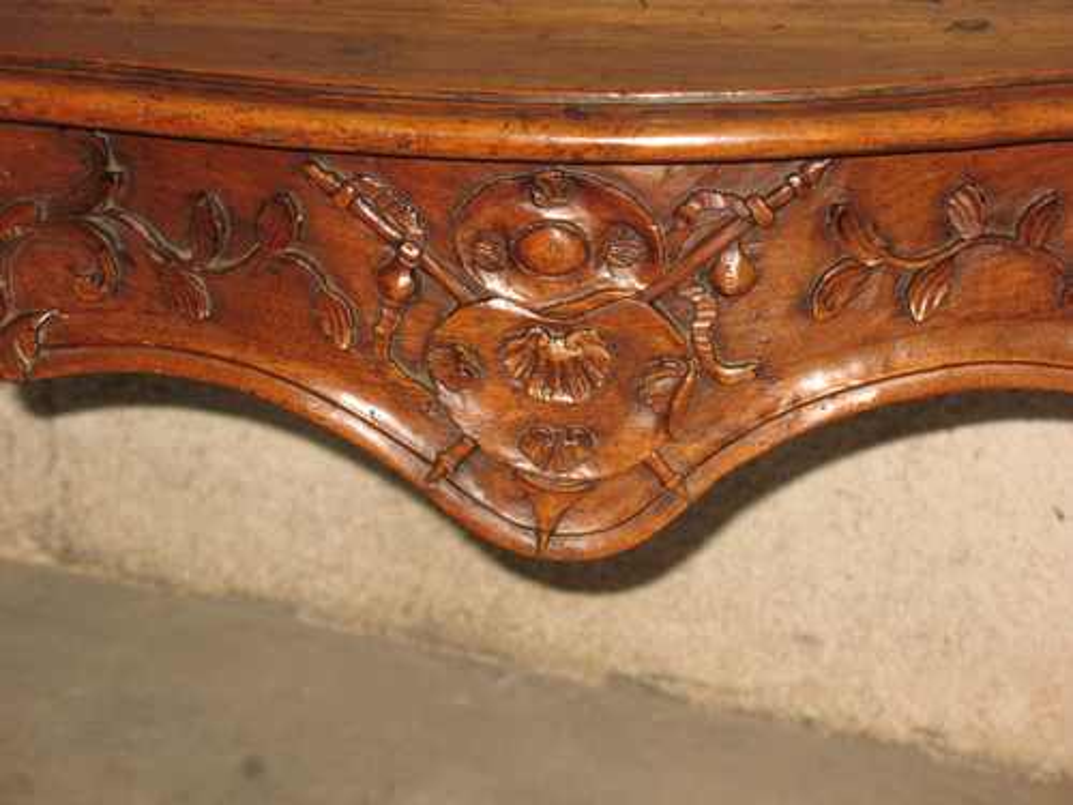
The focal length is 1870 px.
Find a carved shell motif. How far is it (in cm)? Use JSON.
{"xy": [559, 363], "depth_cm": 69.5}
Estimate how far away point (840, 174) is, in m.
0.66
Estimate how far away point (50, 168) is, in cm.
70.0
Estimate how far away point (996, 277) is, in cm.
70.1
